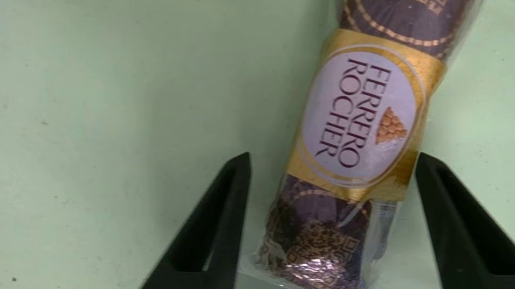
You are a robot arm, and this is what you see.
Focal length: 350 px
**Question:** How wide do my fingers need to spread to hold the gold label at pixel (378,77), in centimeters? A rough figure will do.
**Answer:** 3 cm

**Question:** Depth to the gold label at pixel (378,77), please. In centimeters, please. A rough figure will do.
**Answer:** 9 cm

